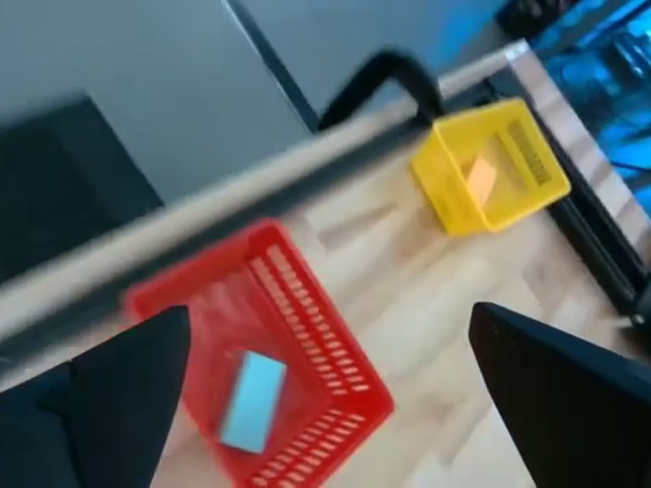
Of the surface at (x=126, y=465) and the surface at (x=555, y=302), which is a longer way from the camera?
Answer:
the surface at (x=555, y=302)
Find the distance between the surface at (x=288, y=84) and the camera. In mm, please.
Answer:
around 1565mm
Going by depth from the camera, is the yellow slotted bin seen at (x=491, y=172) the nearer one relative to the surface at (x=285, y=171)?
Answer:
no
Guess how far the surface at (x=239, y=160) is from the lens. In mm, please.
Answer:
around 1358mm
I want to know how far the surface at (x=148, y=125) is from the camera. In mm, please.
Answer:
around 1256mm
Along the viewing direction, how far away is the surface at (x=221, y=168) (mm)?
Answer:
around 1319mm
